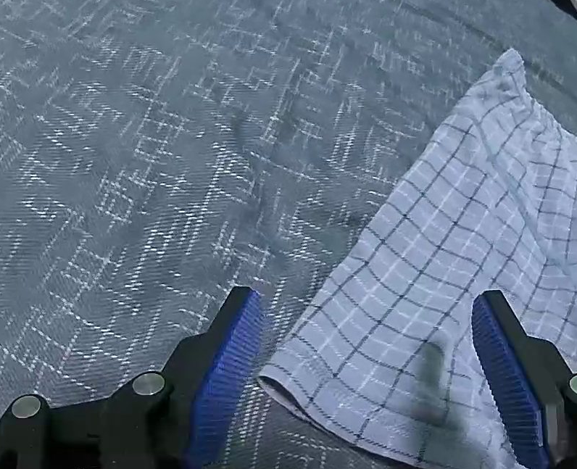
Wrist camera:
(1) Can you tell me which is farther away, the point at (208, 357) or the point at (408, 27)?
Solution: point at (408, 27)
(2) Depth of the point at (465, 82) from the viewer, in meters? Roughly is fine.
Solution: 0.25
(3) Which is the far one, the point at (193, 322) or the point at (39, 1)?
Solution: point at (39, 1)
